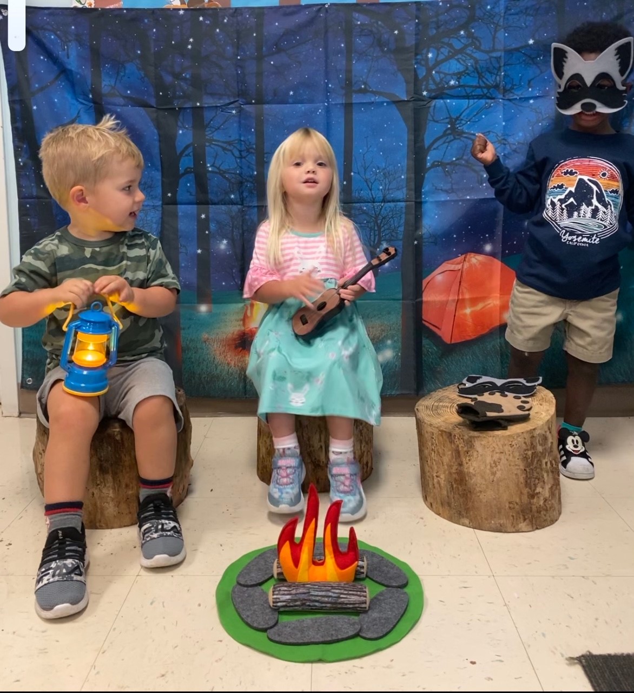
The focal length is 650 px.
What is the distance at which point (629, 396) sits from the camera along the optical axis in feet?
8.53

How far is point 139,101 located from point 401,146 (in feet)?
3.15

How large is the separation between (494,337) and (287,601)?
1.46 m

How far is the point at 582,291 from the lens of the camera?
2.15 m

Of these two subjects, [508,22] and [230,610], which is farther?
[508,22]

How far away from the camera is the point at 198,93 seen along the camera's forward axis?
7.67 ft

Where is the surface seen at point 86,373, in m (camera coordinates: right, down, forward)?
(-0.55, 0.07, 1.55)

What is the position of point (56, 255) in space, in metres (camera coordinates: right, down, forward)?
(-0.69, -0.24, 1.71)

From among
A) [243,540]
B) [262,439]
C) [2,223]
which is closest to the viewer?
[243,540]

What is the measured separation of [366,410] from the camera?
1.87 meters

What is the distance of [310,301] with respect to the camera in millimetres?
1853

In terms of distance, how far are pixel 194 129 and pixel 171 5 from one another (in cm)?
44

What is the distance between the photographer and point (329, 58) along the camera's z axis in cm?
230

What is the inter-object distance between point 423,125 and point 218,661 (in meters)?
1.86

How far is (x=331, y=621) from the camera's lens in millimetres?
1357

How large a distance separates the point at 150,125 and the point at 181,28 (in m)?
0.35

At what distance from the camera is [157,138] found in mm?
2371

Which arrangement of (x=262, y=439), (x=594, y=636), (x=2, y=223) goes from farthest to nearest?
(x=2, y=223) → (x=262, y=439) → (x=594, y=636)

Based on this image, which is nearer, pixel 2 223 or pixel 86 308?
pixel 86 308

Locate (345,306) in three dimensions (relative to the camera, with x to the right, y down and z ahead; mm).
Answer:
(84, -119, 1913)

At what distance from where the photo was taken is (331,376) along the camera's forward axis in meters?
1.83

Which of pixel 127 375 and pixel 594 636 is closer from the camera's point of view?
pixel 594 636

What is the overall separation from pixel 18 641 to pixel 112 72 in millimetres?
1881
